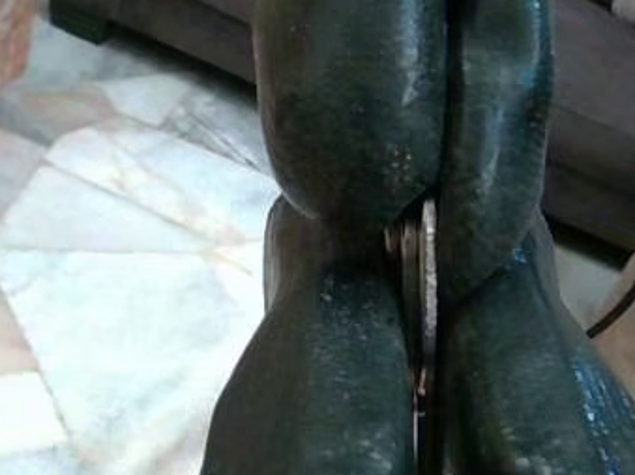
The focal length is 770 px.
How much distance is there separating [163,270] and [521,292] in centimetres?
109.0

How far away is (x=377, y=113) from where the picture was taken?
6.4cm

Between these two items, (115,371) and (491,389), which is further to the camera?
(115,371)

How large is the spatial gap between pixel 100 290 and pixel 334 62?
1037mm

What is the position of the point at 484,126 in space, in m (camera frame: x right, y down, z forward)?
(0.015, -0.010, 0.065)

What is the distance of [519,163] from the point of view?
67 millimetres

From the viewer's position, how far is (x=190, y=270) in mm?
1148

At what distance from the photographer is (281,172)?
0.226ft

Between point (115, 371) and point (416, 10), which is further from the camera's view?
point (115, 371)

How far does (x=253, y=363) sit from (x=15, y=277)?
3.372 feet

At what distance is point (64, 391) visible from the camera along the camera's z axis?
92.1cm

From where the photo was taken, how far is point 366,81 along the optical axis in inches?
2.51

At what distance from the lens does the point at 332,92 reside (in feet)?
0.212

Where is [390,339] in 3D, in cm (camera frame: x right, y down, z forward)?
(0.6, 0.9, 6.3)

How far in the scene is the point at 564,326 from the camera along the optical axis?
0.064 m

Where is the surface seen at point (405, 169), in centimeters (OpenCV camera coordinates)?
(0.8, -0.6, 6.4)

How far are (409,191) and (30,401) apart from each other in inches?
36.16

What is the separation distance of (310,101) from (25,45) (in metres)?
1.019

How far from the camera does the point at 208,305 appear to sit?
3.639ft

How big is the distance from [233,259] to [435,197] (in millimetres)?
1147
